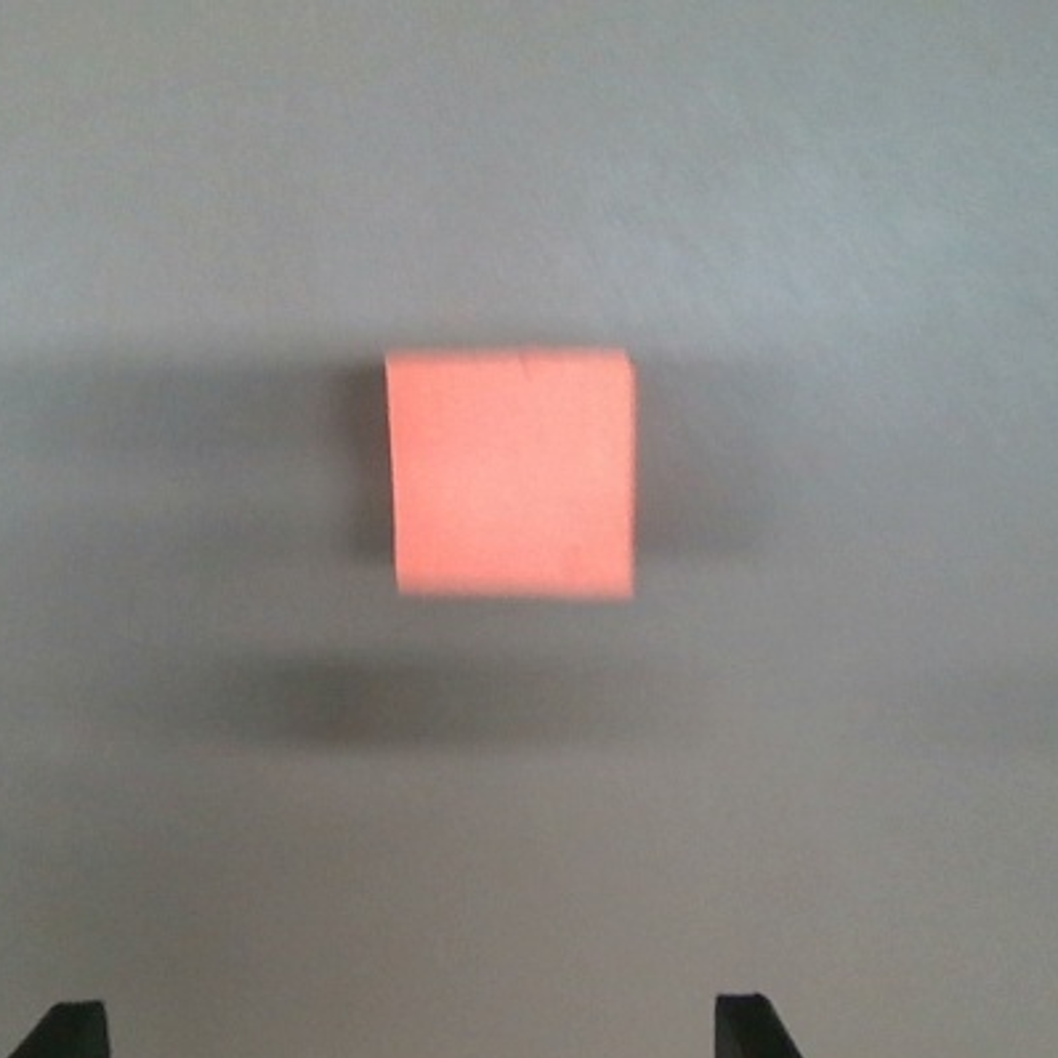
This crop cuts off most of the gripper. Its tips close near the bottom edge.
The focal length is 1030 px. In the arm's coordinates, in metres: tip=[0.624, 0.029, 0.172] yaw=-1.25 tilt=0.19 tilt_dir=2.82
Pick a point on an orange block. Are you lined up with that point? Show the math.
Orange block: pixel (511, 477)
Where the gripper would land: (509, 669)
Error right in the image ≈ 0.006 m
Error up in the image ≈ 0.071 m
Image right, in the arm's axes = (cos(yaw), sin(yaw)) = (cos(-1.25), sin(-1.25)) = (0.315, -0.949)
Image up, in the arm's axes = (-sin(yaw), cos(yaw)) = (0.949, 0.315)
Move = error right · image right + error up · image up = 0.006 · (0.315, -0.949) + 0.071 · (0.949, 0.315) = (0.069, 0.017) m
New position = tip + move = (0.624, 0.029) + (0.069, 0.017) = (0.693, 0.046) m
Length of the move = √(0.069² + 0.017²) = 0.071 m
Lined up (within 0.02 m)? 0.071 ≥ 0.02, so no
